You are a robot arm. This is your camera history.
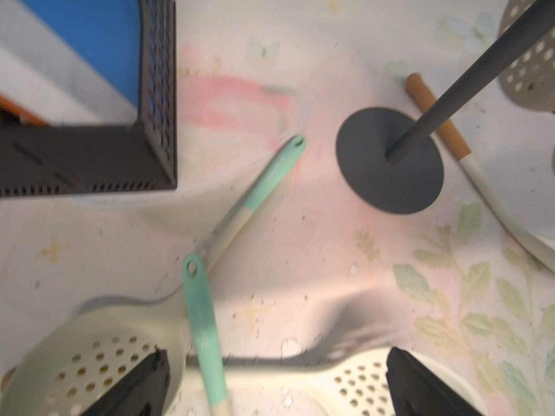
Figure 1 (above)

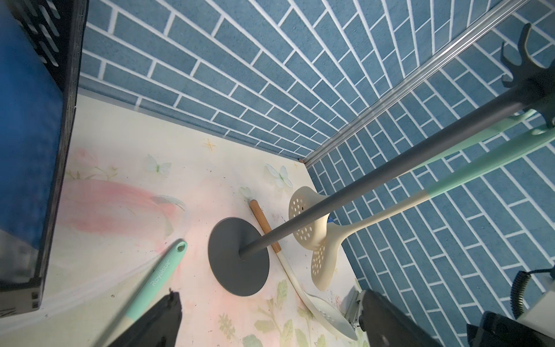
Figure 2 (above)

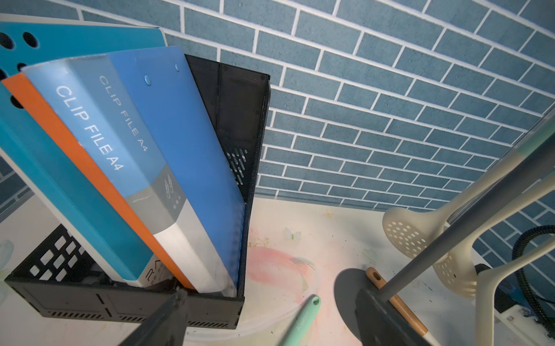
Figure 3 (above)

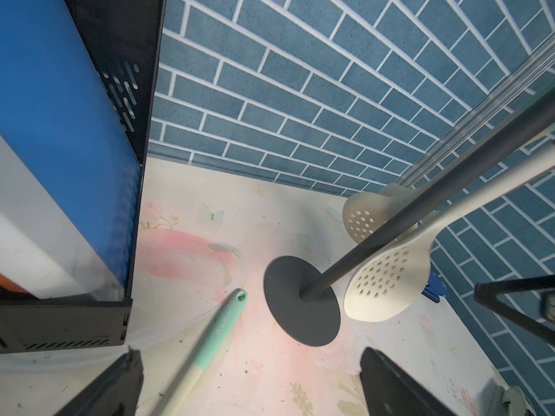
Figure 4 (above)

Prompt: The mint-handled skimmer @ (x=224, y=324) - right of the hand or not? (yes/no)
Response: No

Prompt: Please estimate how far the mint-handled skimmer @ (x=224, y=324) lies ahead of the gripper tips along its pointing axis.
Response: 138 mm

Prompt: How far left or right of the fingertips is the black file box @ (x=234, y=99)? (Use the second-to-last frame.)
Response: 66 mm left

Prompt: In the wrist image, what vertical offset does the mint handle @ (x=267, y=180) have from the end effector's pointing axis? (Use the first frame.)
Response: 13 mm up

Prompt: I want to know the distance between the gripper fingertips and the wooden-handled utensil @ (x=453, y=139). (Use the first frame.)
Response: 340 mm

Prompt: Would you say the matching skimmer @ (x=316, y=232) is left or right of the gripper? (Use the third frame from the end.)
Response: Right

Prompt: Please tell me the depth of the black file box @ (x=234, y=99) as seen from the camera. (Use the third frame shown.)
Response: 345 mm

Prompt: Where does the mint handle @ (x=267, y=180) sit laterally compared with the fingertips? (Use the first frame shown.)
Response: 10 mm left

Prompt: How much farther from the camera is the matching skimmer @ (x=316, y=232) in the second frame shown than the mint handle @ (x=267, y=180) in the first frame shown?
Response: 48 mm

